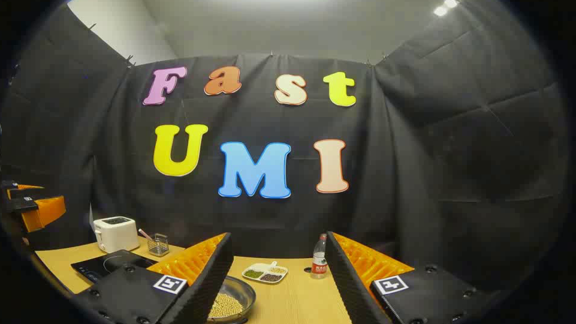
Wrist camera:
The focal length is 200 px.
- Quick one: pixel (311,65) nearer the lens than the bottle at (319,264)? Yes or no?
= no
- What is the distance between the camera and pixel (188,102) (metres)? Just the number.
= 1.001
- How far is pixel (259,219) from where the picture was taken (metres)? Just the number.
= 0.898
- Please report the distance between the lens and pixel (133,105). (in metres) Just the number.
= 0.934
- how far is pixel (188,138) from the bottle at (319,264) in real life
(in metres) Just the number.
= 0.950
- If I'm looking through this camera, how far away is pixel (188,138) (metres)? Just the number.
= 0.955
